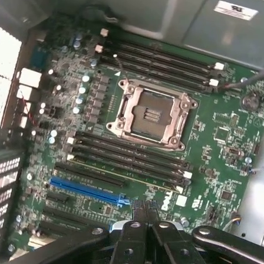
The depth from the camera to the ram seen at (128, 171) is 0.298 m.
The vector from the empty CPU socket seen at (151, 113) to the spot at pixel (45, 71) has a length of 0.144 m.
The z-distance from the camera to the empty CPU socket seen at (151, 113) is 0.294 m.
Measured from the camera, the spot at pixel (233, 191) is 0.298 m away.
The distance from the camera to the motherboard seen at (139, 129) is 0.294 m.
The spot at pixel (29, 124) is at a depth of 0.293 m.
